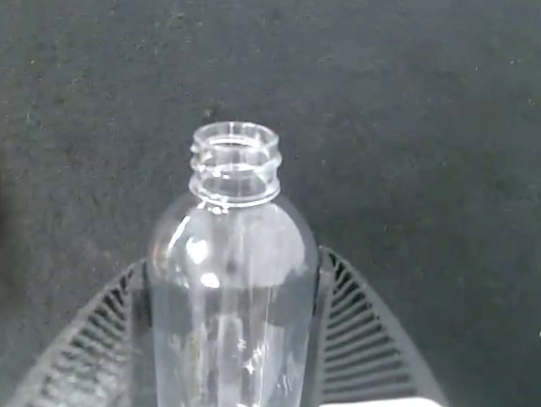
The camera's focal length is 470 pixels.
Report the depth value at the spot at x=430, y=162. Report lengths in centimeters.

23.5

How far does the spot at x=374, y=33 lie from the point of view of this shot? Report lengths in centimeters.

25.9

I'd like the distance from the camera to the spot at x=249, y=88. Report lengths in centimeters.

24.9

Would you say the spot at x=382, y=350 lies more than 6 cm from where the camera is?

yes

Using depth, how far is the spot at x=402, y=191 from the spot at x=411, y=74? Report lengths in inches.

2.6

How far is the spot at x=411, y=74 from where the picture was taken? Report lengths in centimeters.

25.1

